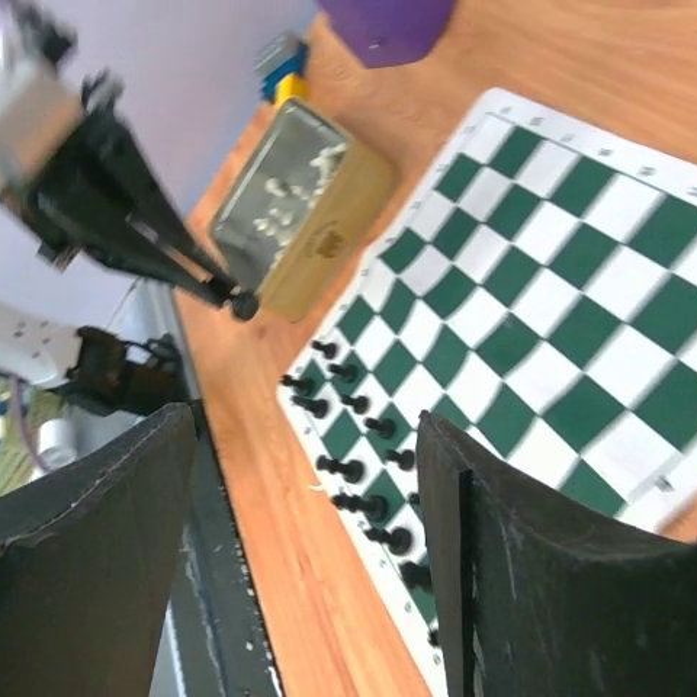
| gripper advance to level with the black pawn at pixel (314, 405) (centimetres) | 22 |
